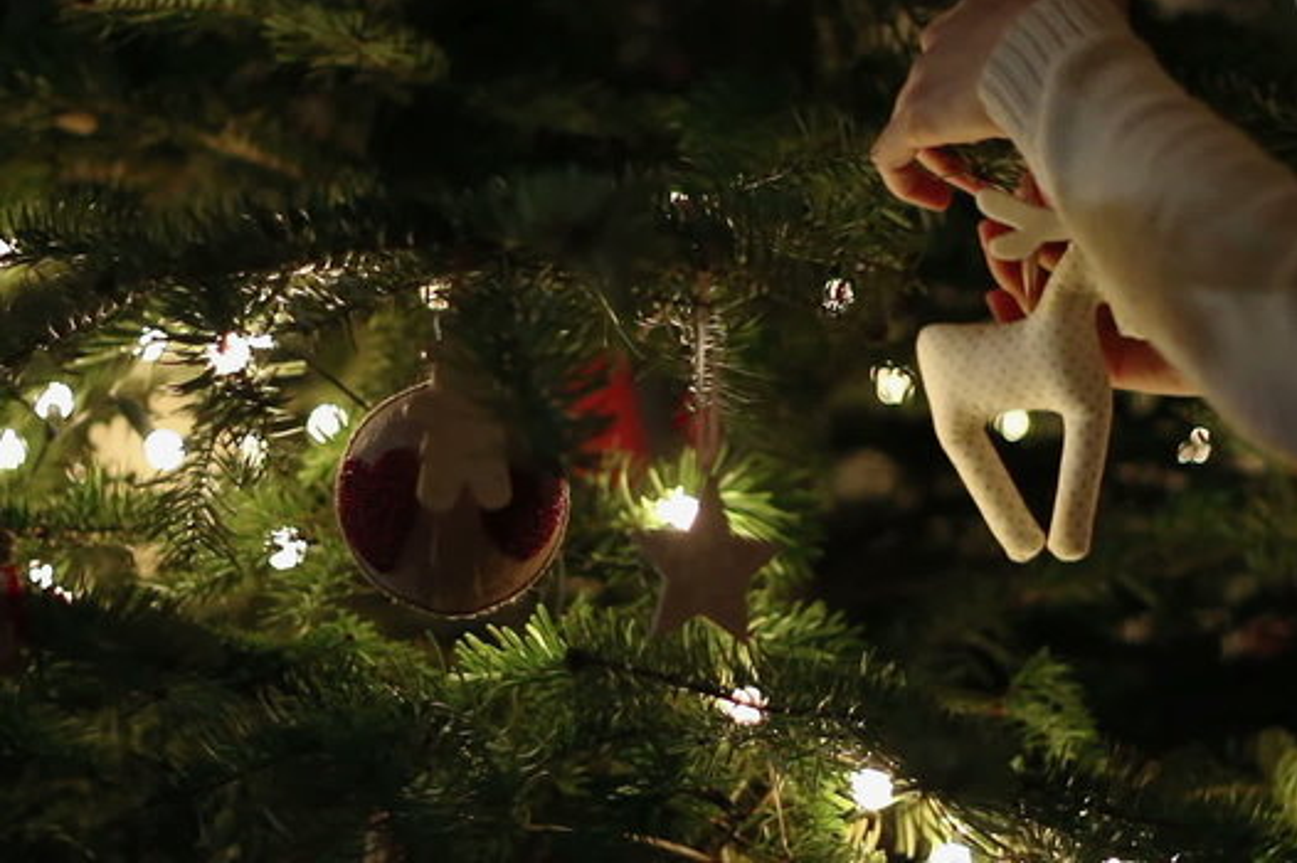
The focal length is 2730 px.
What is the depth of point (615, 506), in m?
1.37
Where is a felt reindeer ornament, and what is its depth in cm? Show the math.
Location: (1024, 385)
Edge pixels: (1014, 198), (1029, 558)
Apparent span = √((1029 − 1014)² + (558 − 198)²) = 360 px
Real span ≈ 13.5 cm
Depth = focal length × real span ÷ apparent span = 2730 × 13.5 ÷ 360 = 102.4 cm
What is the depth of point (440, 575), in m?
1.11
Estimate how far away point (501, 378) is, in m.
0.91
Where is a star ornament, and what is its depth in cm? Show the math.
Location: (703, 568)
Edge pixels: (703, 615), (708, 484)
Apparent span = √((708 − 703)² + (615 − 484)²) = 131 px
Real span ≈ 5.7 cm
Depth = focal length × real span ÷ apparent span = 2730 × 5.7 ÷ 131 = 118.8 cm
